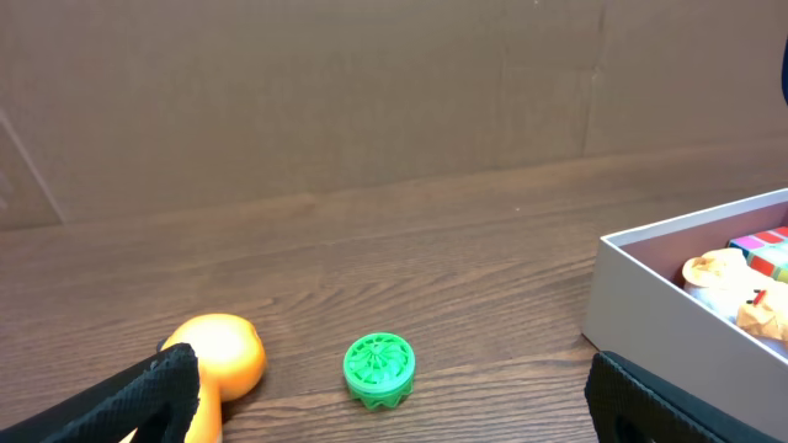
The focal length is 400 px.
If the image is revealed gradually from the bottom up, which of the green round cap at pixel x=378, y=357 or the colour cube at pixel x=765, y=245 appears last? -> the colour cube
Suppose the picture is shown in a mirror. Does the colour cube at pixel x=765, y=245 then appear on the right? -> no
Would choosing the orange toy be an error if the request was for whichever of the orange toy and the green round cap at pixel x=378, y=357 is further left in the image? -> no
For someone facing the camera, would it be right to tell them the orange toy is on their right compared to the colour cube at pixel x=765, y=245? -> yes
